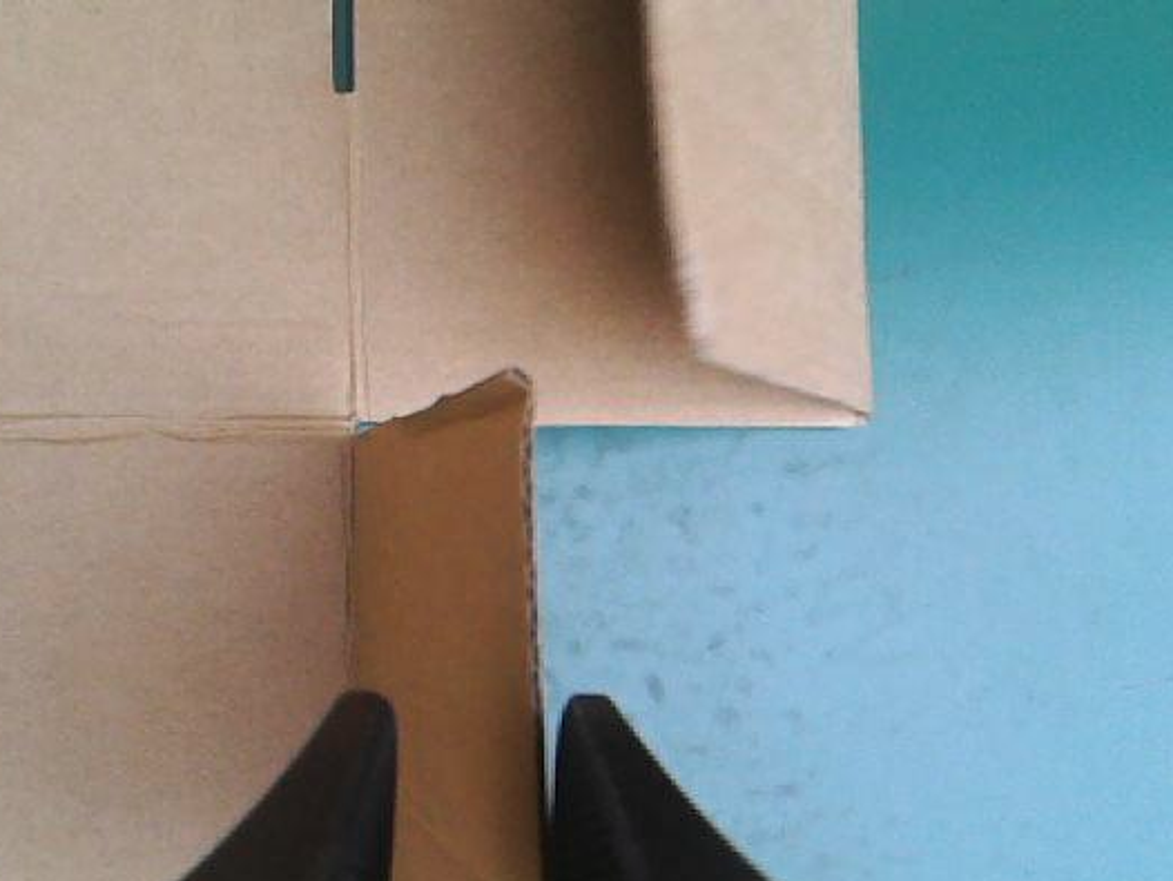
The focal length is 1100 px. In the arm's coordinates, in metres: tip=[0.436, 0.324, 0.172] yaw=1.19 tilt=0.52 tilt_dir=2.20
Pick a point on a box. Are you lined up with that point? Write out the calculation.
Box: at (97, 277)
Going straight down, the gripper lands at: (344, 695)
Gap right in the image: about -0.044 m
Gap up in the image: about 0.070 m
Image right, in the arm's axes = (cos(yaw), sin(yaw)) = (cos(1.19), sin(1.19)) = (0.372, 0.928)
Image up, in the arm's axes = (-sin(yaw), cos(yaw)) = (-0.928, 0.372)
Move = gap right * image right + gap up * image up = -0.044 * (0.372, 0.928) + 0.070 * (-0.928, 0.372) = (-0.081, -0.015) m
Target = tip + move = (0.436, 0.324) + (-0.081, -0.015) = (0.355, 0.309) m
Length of the move = sqrt((-0.081)^2 + (-0.015)^2) = 0.082 m
Lined up (within 0.02 m)? 0.082 >= 0.02, so no
